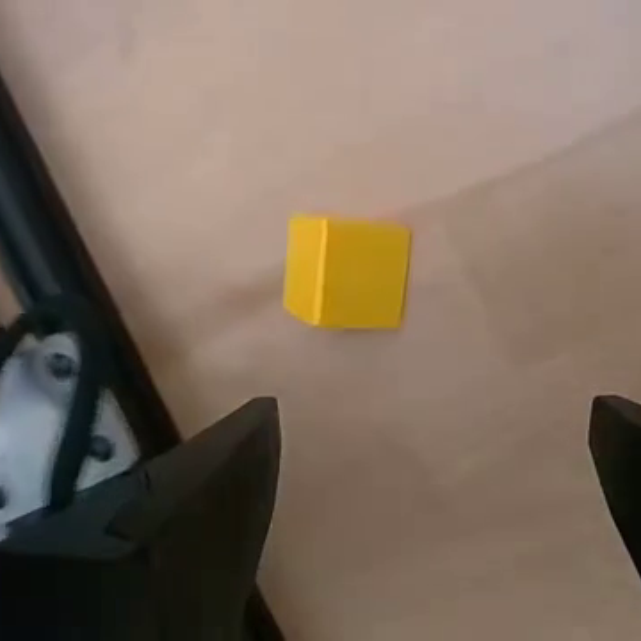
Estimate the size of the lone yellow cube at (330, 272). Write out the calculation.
True size ≈ 3.9 cm
Endpoints: (284, 269), (409, 278)
Apparent size = √((409 − 284)² + (278 − 269)²) = 125 px
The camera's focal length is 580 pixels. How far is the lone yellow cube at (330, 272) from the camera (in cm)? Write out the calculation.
Depth = focal length × true size / apparent size = 580 × 3.9 / 125 = 18.1 cm
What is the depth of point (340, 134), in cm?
17.7
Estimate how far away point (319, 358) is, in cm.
19.5
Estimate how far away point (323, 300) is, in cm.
17.0
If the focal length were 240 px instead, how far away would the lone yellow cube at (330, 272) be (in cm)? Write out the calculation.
Depth = focal length × true size / apparent size = 240 × 3.9 / 125 = 7.5 cm
